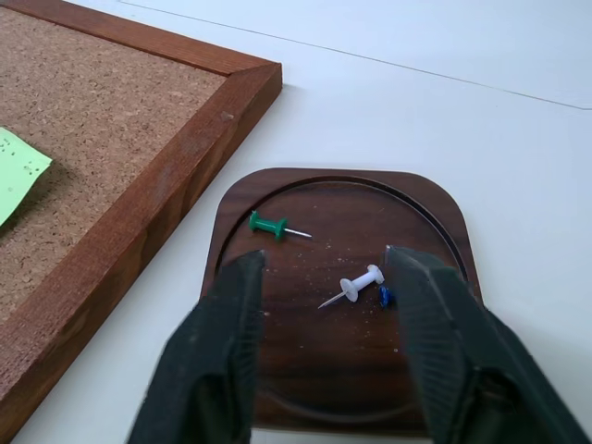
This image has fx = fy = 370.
Depth to the blue pushpin, please. Reply in plain English.
That's 11.4 cm.
Tell me the distance from the camera to the green pushpin. Reply in plain English.
Around 12.8 cm.
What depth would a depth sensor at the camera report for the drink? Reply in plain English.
This photo doesn't show any drink.
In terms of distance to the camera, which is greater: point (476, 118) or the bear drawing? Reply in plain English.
I don't see the bear drawing anywhere in the frame.
what is distance between the white pushpin at (356, 286) and point (108, 157)
Reply in plain English.
I'd say 11.0 cm.
